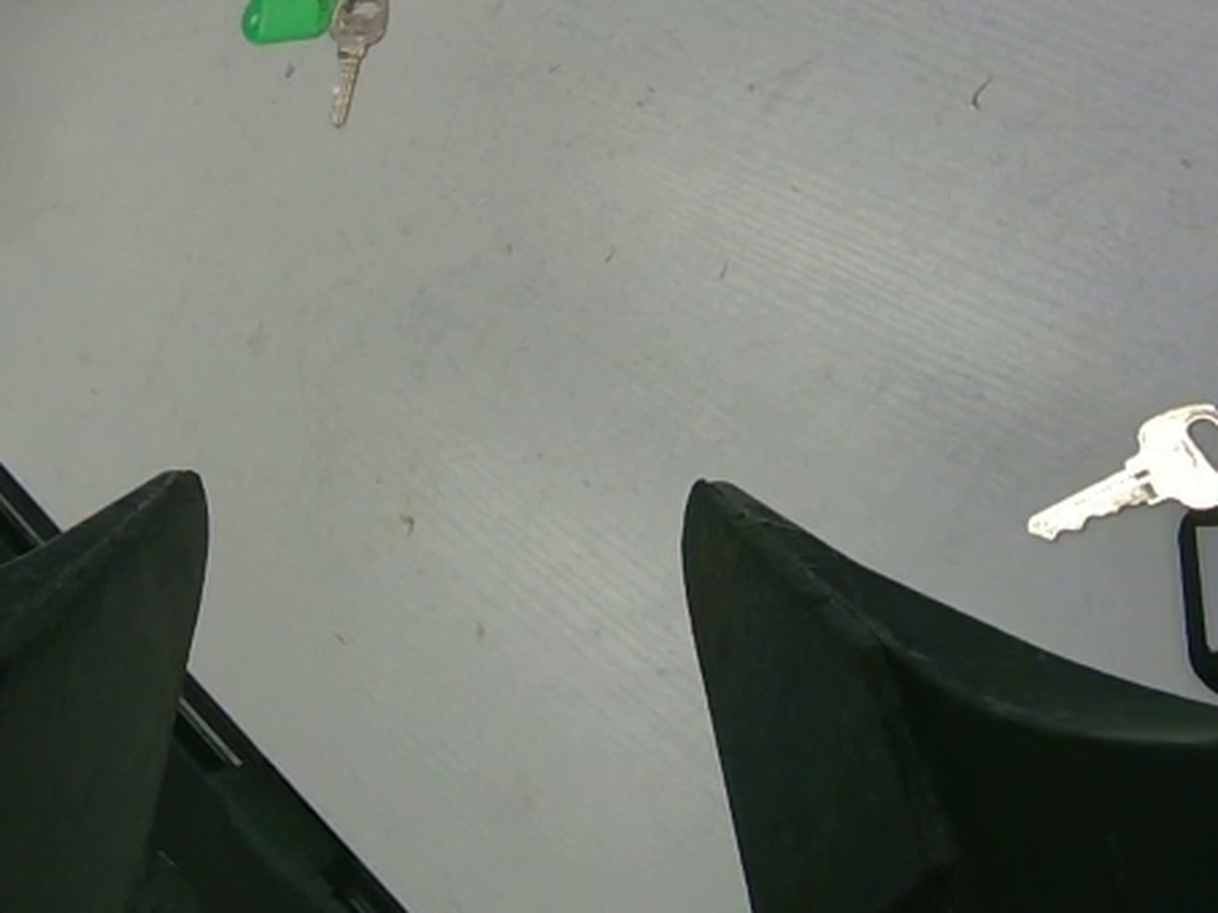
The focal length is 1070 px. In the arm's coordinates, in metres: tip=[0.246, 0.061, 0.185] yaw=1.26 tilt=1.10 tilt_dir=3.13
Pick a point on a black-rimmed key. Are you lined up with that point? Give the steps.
Black-rimmed key: at (1200, 538)
Going straight down, the gripper lands at: (772, 523)
Gap right in the picture ≈ 0.106 m
Gap up in the picture ≈ -0.005 m
Picture right, in the arm's axes = (cos(yaw), sin(yaw)) = (cos(1.26), sin(1.26)) = (0.306, 0.952)
Picture up, in the arm's axes = (-sin(yaw), cos(yaw)) = (-0.952, 0.306)
Move = gap right · picture right + gap up · picture up = 0.106 · (0.306, 0.952) + (-0.005) · (-0.952, 0.306) = (0.037, 0.099) m
New position = tip + move = (0.246, 0.061) + (0.037, 0.099) = (0.283, 0.160) m
Distance to move = √(0.037² + 0.099²) = 0.106 m
Lined up (within 0.02 m)? 0.106 ≥ 0.02, so no
